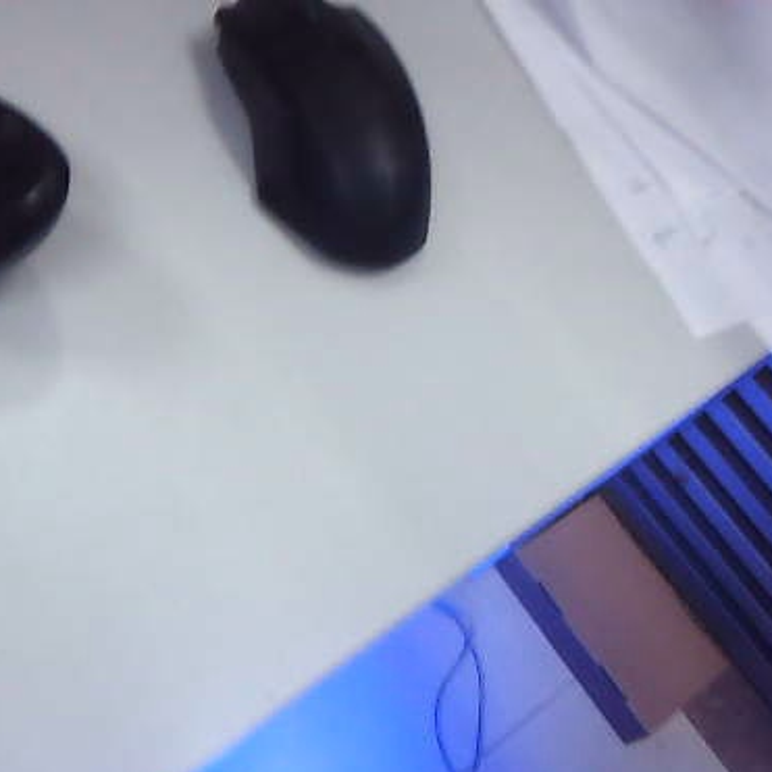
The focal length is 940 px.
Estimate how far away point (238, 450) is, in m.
0.293
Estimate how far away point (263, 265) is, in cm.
32.5
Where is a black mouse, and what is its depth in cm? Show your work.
Location: (323, 88)
Endpoints: (254, 149), (416, 104)
Apparent size = √((416 - 254)² + (149 - 104)²) = 168 px
True size ≈ 6.0 cm
Distance = focal length × true size / apparent size = 940 × 6.0 / 168 = 33.6 cm
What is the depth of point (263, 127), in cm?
32.8
